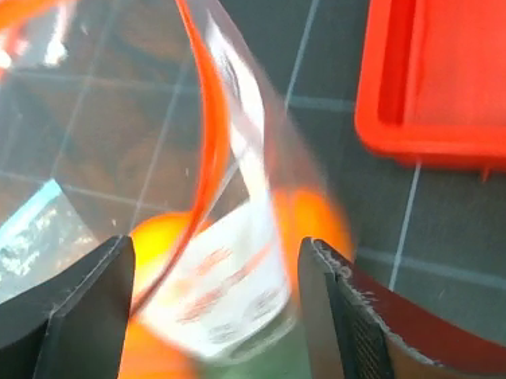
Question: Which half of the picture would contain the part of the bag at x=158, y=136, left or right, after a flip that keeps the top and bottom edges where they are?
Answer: right

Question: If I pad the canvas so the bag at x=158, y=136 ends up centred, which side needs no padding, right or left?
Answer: right

